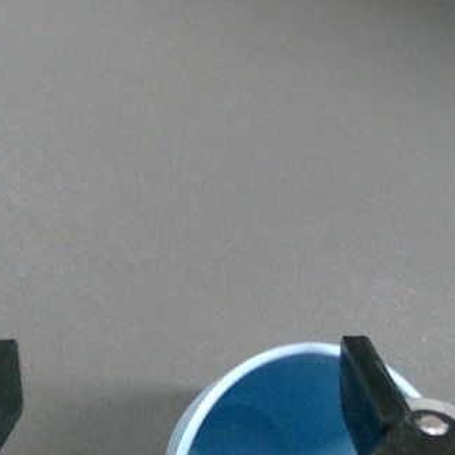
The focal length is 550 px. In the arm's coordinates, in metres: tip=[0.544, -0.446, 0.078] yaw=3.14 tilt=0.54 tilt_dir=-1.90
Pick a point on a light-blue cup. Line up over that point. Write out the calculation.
Light-blue cup: at (264, 435)
Going straight down, the gripper lands at: (159, 386)
Gap right in the picture ≈ 0.044 m
Gap up in the picture ≈ -0.020 m
Picture right, in the arm's axes = (cos(yaw), sin(yaw)) = (cos(3.14), sin(3.14)) = (-1.000, 0.002)
Picture up, in the arm's axes = (-sin(yaw), cos(yaw)) = (-0.002, -1.000)
Move = gap right · picture right + gap up · picture up = 0.044 · (-1.000, 0.002) + (-0.020) · (-0.002, -1.000) = (-0.044, 0.020) m
Goal = tip + move = (0.544, -0.446) + (-0.044, 0.020) = (0.500, -0.426) m
Distance to move = √((-0.044)² + 0.020²) = 0.048 m
Lined up already (within 0.02 m)? 0.048 ≥ 0.02, so no
